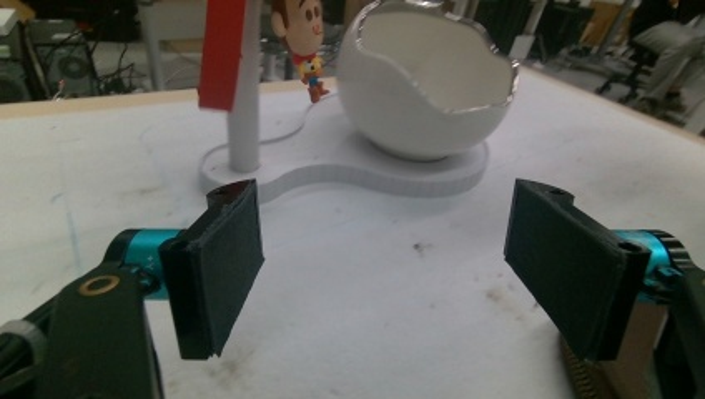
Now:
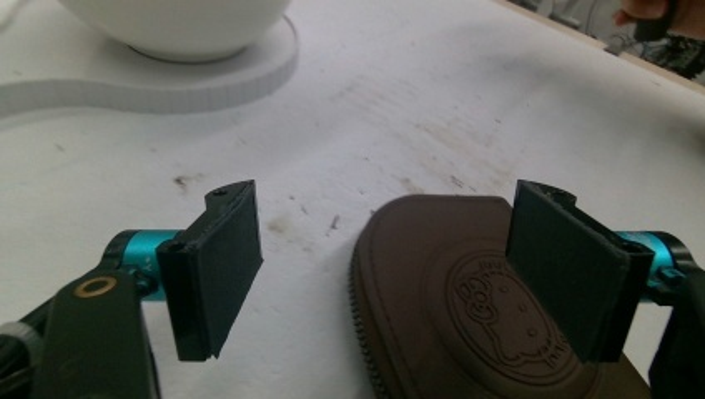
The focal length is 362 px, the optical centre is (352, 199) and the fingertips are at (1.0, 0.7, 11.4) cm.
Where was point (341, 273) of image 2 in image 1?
[551, 344]
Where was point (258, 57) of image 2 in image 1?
[460, 162]
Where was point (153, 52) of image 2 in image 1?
[391, 150]
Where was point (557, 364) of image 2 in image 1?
out of view
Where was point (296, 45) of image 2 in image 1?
[486, 154]
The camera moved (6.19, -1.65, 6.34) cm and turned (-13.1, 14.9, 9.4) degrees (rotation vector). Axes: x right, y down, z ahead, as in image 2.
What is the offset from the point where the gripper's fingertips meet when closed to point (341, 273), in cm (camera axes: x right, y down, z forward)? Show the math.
In image 1: (551, 344)
Lens distortion: small
With the camera's turn undone = (551, 344) rotated by (13.1, -14.9, -9.4) degrees = (446, 223)
Parallax in x = 446 - 341 = 105 px
Pixels from centre = 446 - 352 = 94 px
Depth = (focal length × move right - pixels from centre × move ahead) / parallax = (362 × 6.19 - 94 × 6.34) / 105 = (2240.78 - 595.96) / 105 = 1644.82 / 105 = 15.7 cm
Right of the camera = (x - centre x) × depth / focal length = (341 - 352) × 15.7 / 362 = -0.5 cm
Down from the camera = (y - centre y) × depth / focal length = (273 - 199) × 15.7 / 362 = 3.2 cm
Offset = (right, down, depth) - fingertips = (-0.5, 3.2, 15.7) - (1.0, 0.7, 11.4) = (-1.5, 2.5, 4.3) cm
Would the fingertips close on that exact spot? no
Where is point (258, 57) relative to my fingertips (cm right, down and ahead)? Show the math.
In image 1: (460, 162)
Lens distortion: small
With the camera's turn undone = (460, 162) rotated by (13.1, -14.9, -9.4) degrees = (352, 68)
Parallax in x = 352 - 258 = 94 px
Pixels from centre = 352 - 352 = 0 px
Depth = (focal length × move right - pixels from centre × move ahead) / parallax = (362 × 6.19 - 0 × 6.34) / 94 = (2240.78 - 0) / 94 = 2240.78 / 94 = 23.8 cm
Right of the camera = (x - centre x) × depth / focal length = (258 - 352) × 23.8 / 362 = -6.2 cm
Down from the camera = (y - centre y) × depth / focal length = (57 - 199) × 23.8 / 362 = -9.3 cm
Offset = (right, down, depth) - fingertips = (-6.2, -9.3, 23.8) - (1.0, 0.7, 11.4) = (-7.2, -10.0, 12.4) cm
Would the fingertips close on that exact spot? no
